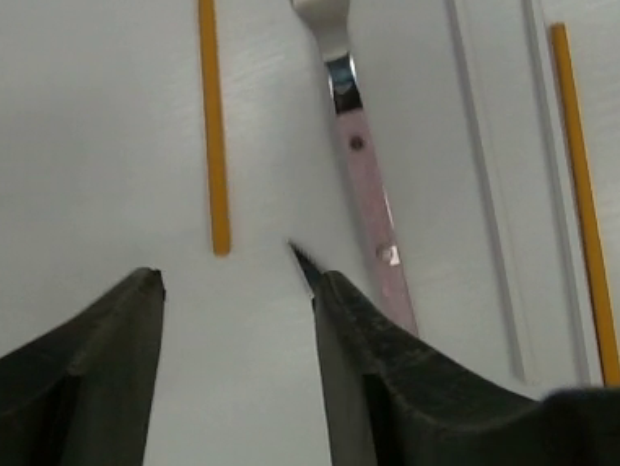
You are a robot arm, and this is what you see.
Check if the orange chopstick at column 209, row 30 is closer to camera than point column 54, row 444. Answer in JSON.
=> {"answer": false}
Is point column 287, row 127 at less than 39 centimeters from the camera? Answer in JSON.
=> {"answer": true}
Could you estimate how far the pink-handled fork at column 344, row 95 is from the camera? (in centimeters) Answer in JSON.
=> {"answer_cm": 24.8}
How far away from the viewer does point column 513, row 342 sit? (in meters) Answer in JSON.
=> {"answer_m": 0.277}
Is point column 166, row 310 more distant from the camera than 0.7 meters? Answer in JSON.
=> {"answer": false}
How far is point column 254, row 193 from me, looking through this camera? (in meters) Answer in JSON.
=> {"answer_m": 0.265}
